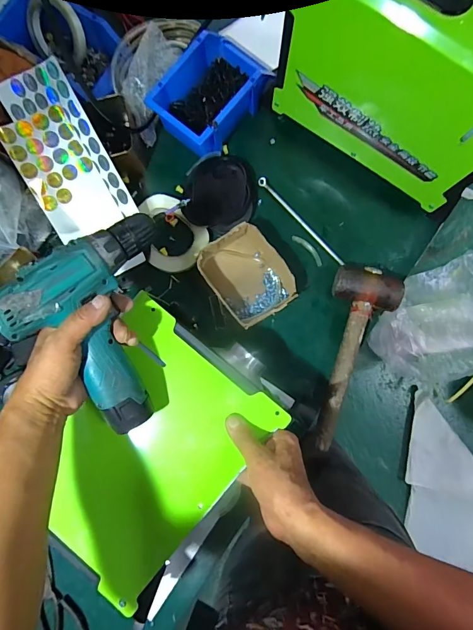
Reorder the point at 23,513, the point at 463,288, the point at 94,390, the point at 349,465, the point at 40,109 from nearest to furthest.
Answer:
the point at 23,513 < the point at 94,390 < the point at 40,109 < the point at 349,465 < the point at 463,288

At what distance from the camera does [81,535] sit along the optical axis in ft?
1.477

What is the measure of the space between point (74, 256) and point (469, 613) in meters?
0.450

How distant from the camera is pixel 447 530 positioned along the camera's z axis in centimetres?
120.8

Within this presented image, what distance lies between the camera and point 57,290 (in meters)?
0.360

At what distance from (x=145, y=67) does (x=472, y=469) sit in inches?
55.61

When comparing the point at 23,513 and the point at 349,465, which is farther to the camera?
the point at 349,465

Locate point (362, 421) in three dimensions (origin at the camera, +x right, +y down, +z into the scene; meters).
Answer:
(0.433, 0.365, 1.290)

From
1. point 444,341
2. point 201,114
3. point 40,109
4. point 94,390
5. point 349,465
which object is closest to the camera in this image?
point 94,390

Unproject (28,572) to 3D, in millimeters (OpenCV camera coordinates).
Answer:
(-164, 203, 295)

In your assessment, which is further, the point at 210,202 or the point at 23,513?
the point at 210,202

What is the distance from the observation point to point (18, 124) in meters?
0.525

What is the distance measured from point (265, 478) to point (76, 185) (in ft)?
1.596

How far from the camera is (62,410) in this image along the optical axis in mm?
376

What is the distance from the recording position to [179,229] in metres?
0.616

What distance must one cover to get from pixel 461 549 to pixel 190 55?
1.517m

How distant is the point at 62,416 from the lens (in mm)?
377

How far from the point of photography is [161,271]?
0.598 meters

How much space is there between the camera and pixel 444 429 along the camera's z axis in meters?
1.240

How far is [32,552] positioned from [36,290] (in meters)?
0.222

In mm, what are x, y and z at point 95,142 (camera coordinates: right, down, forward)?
(-206, -253, 549)

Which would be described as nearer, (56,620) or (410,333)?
(56,620)

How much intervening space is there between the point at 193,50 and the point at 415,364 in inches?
34.75
